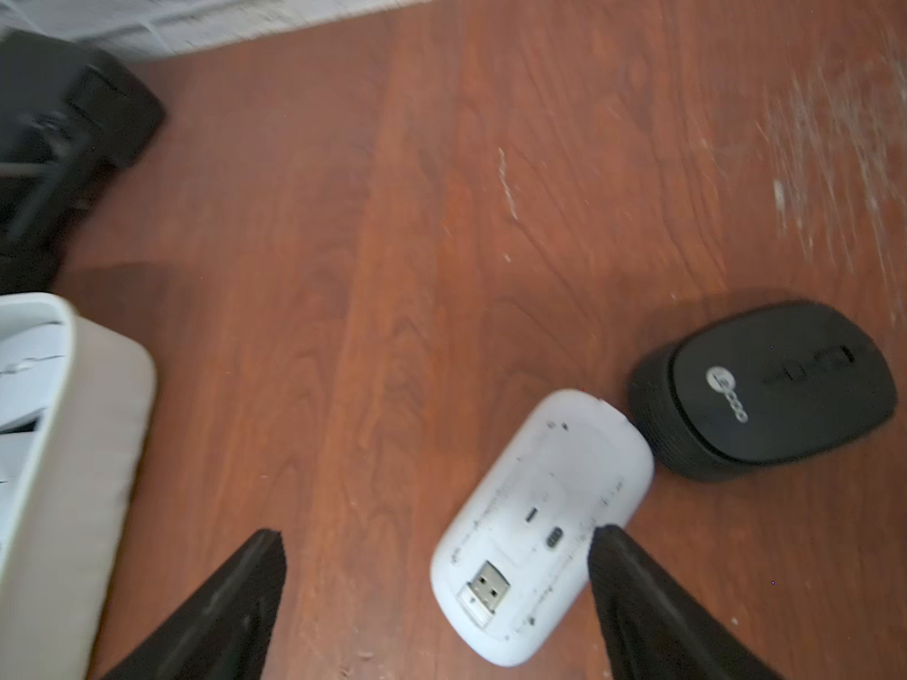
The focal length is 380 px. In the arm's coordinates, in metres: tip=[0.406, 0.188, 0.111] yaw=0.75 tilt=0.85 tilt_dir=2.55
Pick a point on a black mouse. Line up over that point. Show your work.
Black mouse: pixel (761, 388)
Going straight down, the gripper lands at: (484, 524)
Error right in the picture ≈ 0.114 m
Error up in the picture ≈ 0.050 m
Picture right, in the arm's axes = (cos(yaw), sin(yaw)) = (cos(0.75), sin(0.75)) = (0.732, 0.682)
Picture up, in the arm's axes = (-sin(yaw), cos(yaw)) = (-0.682, 0.732)
Move = error right · picture right + error up · picture up = 0.114 · (0.732, 0.682) + 0.050 · (-0.682, 0.732) = (0.049, 0.114) m
New position = tip + move = (0.406, 0.188) + (0.049, 0.114) = (0.455, 0.302) m
Length of the move = √(0.049² + 0.114²) = 0.124 m
Lined up already (within 0.02 m)? 0.124 ≥ 0.02, so no
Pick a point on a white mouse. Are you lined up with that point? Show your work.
White mouse: pixel (543, 530)
Going straight down, the gripper lands at: (484, 524)
Error right in the picture ≈ 0.024 m
Error up in the picture ≈ -0.002 m
Picture right, in the arm's axes = (cos(yaw), sin(yaw)) = (cos(0.75), sin(0.75)) = (0.732, 0.682)
Picture up, in the arm's axes = (-sin(yaw), cos(yaw)) = (-0.682, 0.732)
Move = error right · picture right + error up · picture up = 0.024 · (0.732, 0.682) + (-0.002) · (-0.682, 0.732) = (0.019, 0.015) m
New position = tip + move = (0.406, 0.188) + (0.019, 0.015) = (0.425, 0.203) m
Length of the move = √(0.019² + 0.015²) = 0.024 m
Lined up (within 0.02 m)? 0.024 ≥ 0.02, so no
